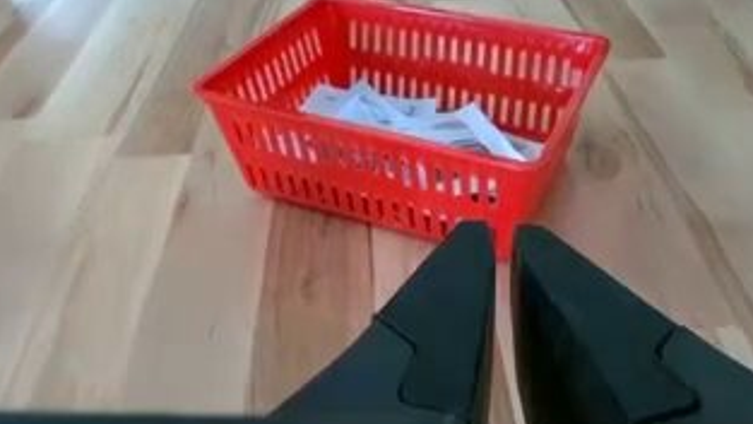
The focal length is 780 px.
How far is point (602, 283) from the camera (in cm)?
8.5
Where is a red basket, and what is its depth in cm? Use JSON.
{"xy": [412, 184], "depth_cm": 30.1}
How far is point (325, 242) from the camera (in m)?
0.322
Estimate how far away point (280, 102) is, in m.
0.375
